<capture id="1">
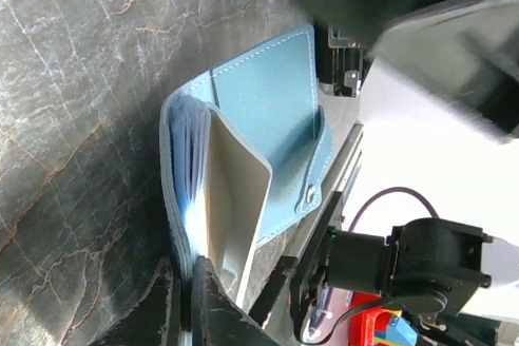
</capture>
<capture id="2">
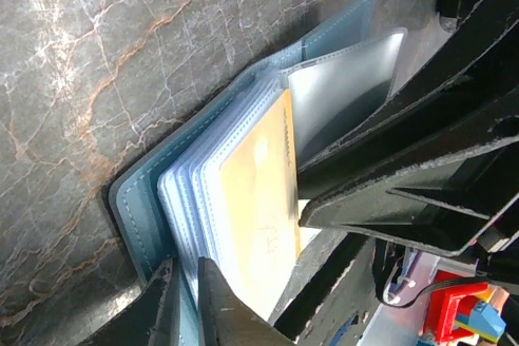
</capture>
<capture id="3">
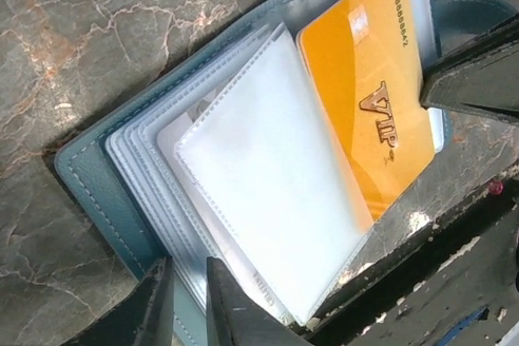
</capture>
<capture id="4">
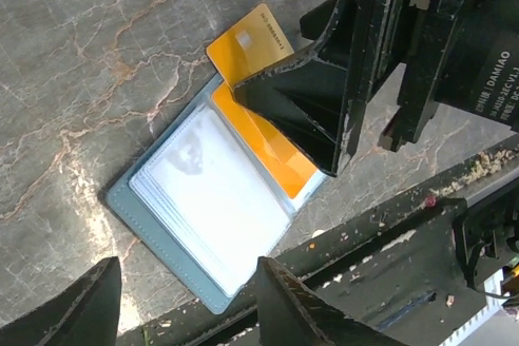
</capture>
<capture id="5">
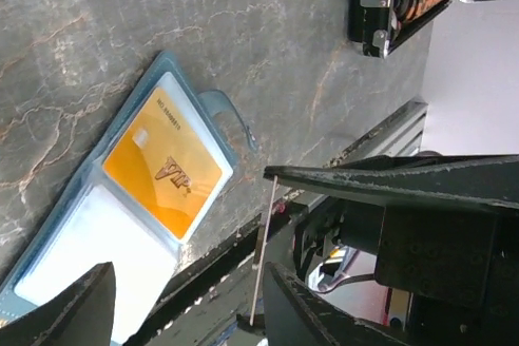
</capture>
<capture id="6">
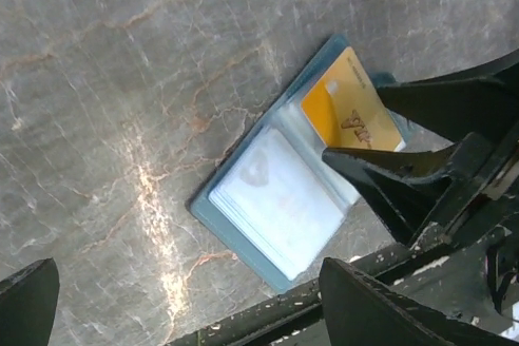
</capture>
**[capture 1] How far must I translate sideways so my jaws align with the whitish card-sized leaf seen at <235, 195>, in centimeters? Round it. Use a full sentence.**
The horizontal offset in the image from the tool tip to the whitish card-sized leaf seen at <235, 195> is 2 cm right.

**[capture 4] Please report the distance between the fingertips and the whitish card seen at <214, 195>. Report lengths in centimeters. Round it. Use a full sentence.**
The gap between the jaw tips and the whitish card seen at <214, 195> is about 12 cm.

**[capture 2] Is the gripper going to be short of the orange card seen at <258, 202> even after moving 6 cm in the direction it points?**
No.

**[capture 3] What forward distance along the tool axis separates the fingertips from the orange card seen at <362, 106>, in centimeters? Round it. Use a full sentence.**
Measured along the approach axis, the fingertips are short of the orange card seen at <362, 106> by 5 cm.

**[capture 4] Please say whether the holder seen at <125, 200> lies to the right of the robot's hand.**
No.

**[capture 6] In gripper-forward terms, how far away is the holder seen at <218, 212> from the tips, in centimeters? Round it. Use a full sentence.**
In the gripper's forward direction, the gap from the tips to the holder seen at <218, 212> measures 11 cm.

